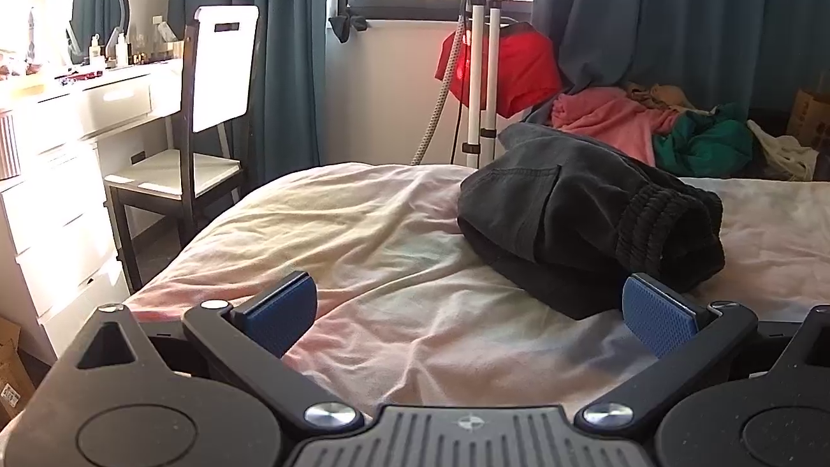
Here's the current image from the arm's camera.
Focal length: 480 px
distance from the pink blanket located at (x=602, y=113) to the black garment located at (x=563, y=214) is roughly 116.3 cm
The breadth of the black garment is about 17.3 cm.
